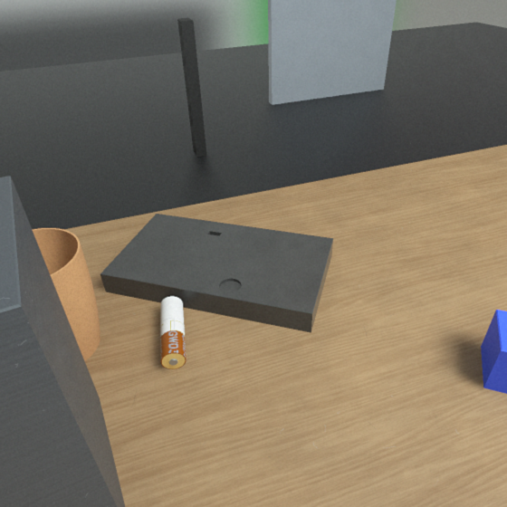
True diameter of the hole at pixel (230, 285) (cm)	2.1cm
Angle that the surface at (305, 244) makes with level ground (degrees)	0°
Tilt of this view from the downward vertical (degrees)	54°
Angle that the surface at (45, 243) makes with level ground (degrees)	89°
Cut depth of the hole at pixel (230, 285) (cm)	0.3cm
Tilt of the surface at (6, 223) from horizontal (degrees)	0°
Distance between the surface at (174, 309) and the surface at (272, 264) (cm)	10.9cm
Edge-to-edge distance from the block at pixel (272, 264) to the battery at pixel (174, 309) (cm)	0.5cm
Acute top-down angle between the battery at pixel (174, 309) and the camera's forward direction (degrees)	9°
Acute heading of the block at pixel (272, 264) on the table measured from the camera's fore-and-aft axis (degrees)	72°
